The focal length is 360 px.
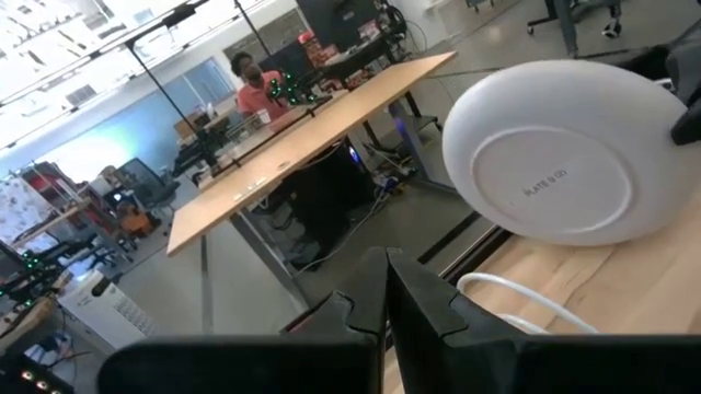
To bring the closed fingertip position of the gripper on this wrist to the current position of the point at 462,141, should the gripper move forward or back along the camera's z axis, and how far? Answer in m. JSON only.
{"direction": "forward", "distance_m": 0.196}

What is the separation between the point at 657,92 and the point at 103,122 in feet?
15.963

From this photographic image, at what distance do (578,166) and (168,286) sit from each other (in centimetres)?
387.6

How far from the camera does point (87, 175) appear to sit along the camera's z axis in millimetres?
4060

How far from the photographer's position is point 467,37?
510.0 centimetres

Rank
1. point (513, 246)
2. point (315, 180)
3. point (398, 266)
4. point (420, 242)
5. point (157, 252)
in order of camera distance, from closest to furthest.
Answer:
point (398, 266), point (513, 246), point (420, 242), point (315, 180), point (157, 252)

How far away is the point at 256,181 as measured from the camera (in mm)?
1828

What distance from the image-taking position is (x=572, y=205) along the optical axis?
0.291m

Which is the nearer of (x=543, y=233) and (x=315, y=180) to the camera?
(x=543, y=233)

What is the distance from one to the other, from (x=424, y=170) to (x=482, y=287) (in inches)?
79.53

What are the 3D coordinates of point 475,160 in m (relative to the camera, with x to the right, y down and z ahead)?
(0.106, -0.035, 0.307)

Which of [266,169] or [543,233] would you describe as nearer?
[543,233]

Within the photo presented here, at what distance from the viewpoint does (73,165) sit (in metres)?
3.979

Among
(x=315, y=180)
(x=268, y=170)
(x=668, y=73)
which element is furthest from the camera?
(x=315, y=180)

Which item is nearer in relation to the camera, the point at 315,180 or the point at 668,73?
the point at 668,73

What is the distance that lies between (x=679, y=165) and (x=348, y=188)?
244.8 centimetres

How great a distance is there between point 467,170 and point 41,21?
4.567 m

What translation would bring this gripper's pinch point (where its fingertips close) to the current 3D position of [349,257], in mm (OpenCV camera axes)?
(-34, 353, 2187)

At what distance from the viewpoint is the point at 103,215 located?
13.870 ft

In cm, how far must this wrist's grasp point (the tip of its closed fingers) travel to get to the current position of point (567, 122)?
20.1

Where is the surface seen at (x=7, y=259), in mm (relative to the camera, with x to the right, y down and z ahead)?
(-2763, 477, 2803)

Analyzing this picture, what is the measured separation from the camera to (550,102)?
0.239m

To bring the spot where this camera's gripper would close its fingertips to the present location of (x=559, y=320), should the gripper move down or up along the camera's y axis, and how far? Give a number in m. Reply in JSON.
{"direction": "down", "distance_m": 0.114}

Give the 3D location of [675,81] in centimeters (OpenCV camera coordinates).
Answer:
(23.0, -8.5, 25.2)

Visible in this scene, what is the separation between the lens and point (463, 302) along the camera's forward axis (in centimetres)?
6.9

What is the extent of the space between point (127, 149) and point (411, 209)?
3.563 m

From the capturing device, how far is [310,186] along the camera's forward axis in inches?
92.38
